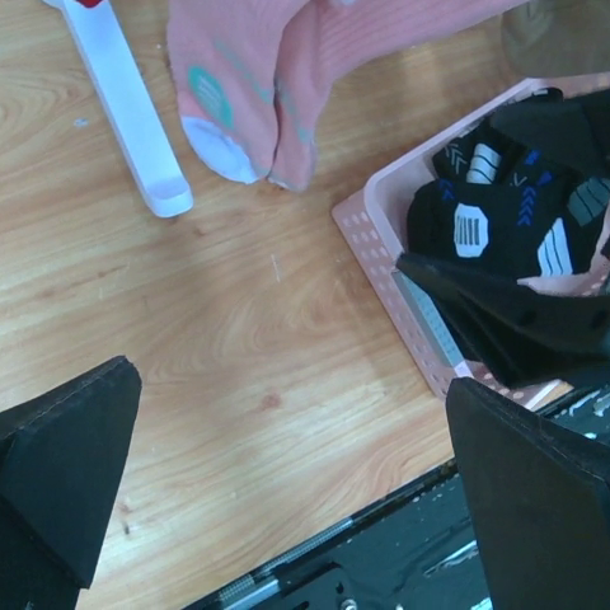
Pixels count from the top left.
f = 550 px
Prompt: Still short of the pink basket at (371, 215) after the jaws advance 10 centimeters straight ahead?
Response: yes

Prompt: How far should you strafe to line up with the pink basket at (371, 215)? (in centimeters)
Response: right 5.2 centimeters

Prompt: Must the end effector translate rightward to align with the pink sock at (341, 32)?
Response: yes

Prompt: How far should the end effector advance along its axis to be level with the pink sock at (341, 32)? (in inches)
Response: 6.6 inches

